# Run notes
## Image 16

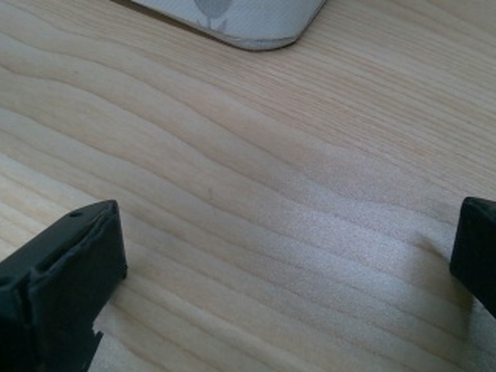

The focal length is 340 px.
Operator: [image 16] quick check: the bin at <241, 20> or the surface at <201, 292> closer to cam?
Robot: surface at <201, 292>
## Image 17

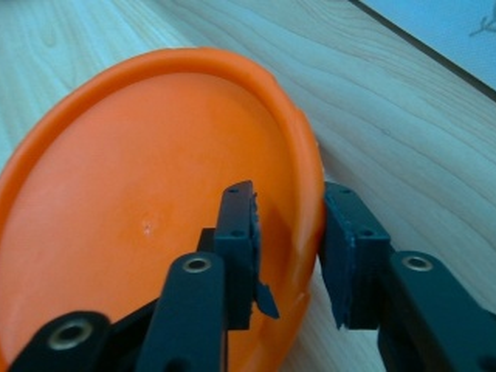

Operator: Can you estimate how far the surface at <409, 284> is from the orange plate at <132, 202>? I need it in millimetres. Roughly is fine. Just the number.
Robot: 110
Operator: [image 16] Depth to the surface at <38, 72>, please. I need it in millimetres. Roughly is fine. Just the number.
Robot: 133
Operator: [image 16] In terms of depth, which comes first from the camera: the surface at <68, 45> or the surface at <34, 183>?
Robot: surface at <34, 183>
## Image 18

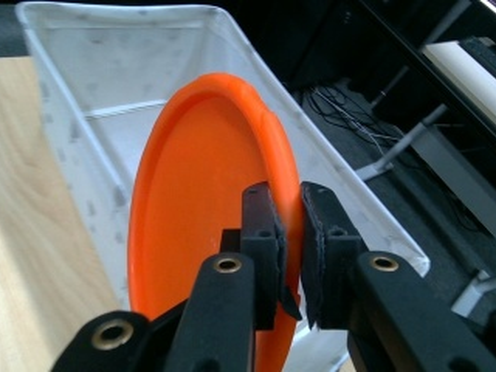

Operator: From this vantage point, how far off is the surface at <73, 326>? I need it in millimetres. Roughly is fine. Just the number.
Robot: 388
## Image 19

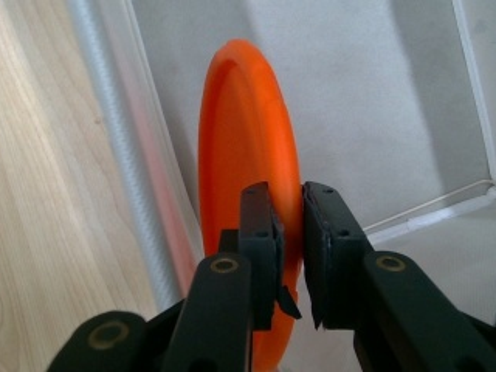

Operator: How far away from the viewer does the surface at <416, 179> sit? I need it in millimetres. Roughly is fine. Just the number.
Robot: 290
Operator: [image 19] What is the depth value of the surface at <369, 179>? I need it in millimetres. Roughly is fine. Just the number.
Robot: 285
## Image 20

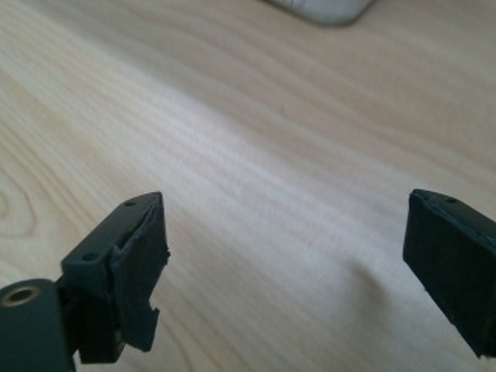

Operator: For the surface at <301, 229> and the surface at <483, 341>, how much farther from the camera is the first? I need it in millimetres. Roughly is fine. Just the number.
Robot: 59
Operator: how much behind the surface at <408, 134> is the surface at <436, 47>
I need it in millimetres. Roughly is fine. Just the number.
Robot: 26
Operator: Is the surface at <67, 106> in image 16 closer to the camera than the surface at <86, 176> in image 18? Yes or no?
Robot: yes
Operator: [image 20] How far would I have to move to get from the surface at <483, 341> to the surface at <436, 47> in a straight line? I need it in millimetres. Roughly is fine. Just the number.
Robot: 156
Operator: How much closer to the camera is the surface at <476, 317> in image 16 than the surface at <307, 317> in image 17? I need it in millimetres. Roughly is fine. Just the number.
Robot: 28
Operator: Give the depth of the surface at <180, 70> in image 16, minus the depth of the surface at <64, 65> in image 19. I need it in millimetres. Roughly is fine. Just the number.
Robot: -124
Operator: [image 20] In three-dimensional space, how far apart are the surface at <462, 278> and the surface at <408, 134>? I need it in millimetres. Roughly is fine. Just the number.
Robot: 88
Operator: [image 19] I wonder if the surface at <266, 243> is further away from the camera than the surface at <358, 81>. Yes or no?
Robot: no
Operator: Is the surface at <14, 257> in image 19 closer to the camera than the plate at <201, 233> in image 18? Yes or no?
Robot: no
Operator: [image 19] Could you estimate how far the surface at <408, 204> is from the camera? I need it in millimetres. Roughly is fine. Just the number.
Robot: 290
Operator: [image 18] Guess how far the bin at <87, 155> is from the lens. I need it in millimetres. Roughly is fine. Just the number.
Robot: 319
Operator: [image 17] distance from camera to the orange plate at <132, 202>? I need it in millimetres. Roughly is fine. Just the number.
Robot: 138
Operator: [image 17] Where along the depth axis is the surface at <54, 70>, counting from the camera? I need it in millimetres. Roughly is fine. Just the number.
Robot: 205
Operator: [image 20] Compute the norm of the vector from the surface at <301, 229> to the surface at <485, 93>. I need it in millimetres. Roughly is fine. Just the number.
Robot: 115
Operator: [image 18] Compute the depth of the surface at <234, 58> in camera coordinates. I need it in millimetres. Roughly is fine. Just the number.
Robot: 530
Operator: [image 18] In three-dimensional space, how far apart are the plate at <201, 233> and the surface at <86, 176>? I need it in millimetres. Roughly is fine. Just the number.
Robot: 198
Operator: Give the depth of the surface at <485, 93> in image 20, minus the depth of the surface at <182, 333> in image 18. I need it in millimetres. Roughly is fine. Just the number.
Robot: 101
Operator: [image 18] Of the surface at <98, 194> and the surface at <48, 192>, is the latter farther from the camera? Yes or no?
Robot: yes
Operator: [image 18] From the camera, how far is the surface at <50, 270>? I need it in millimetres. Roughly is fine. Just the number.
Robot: 410
